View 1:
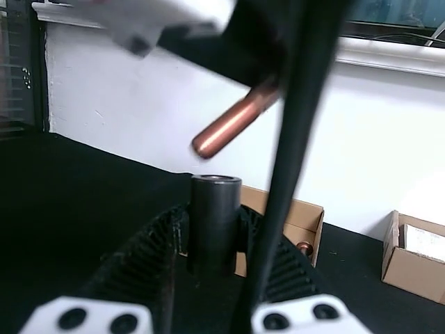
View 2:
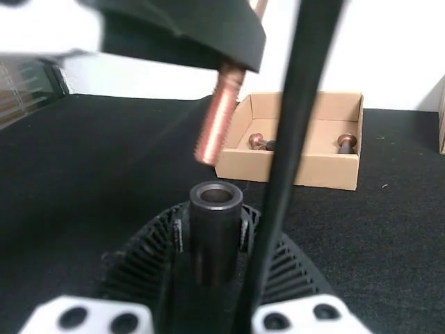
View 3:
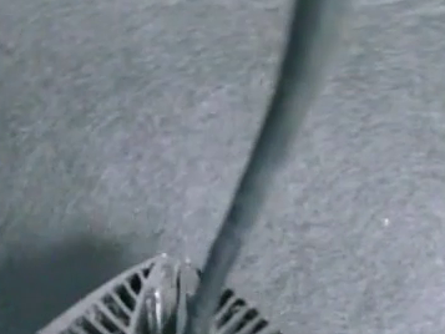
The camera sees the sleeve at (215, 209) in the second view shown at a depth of 10.4 centimetres.
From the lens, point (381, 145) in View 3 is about 17.5 centimetres away.
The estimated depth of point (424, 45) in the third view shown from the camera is 18.9 centimetres.
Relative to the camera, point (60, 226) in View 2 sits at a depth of 34.5 centimetres.
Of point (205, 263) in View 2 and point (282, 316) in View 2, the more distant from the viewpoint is point (205, 263) in View 2.
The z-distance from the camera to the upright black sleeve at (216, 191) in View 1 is 10.8 centimetres.
